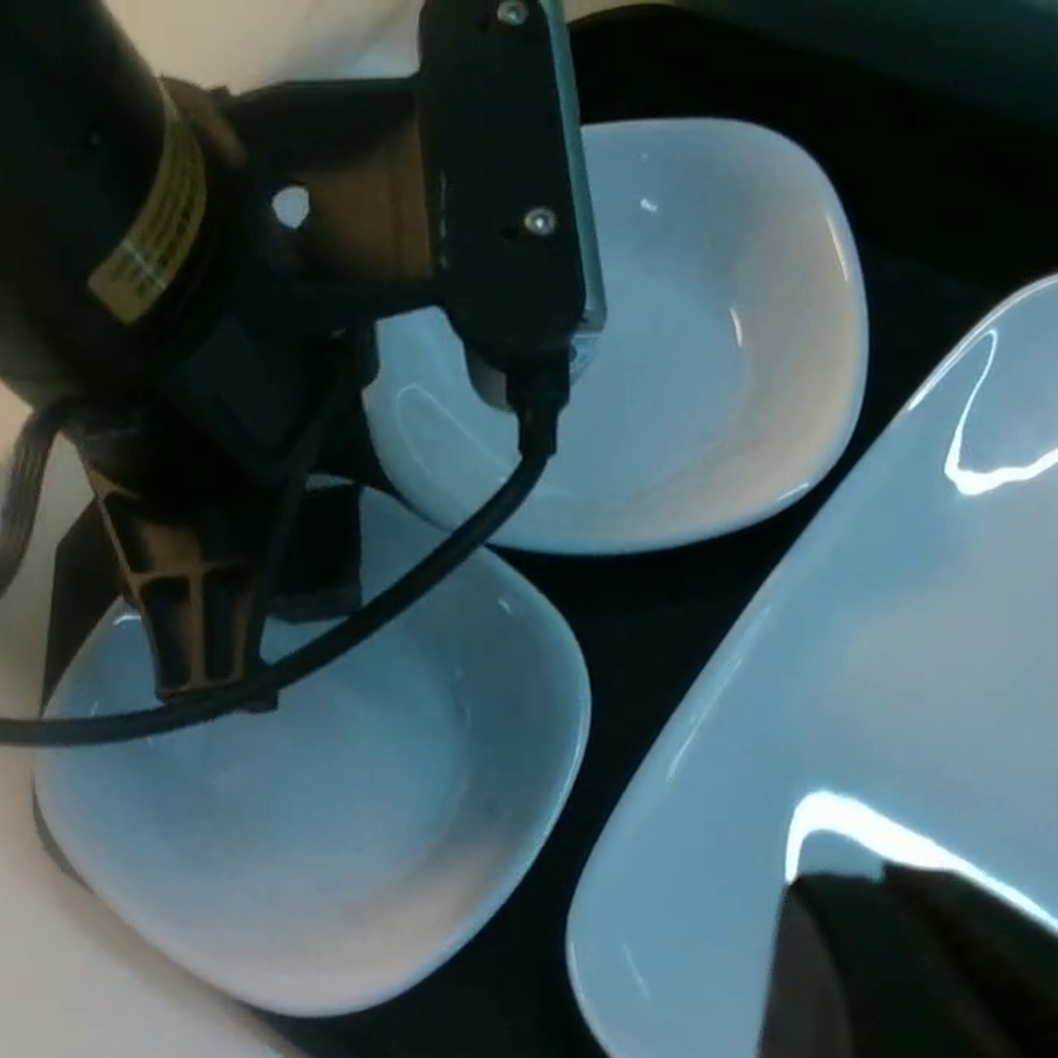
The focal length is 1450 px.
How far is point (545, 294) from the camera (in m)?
0.256
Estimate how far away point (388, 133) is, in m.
0.269
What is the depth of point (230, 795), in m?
0.380
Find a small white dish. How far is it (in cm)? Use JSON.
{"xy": [306, 839], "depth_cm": 37.1}
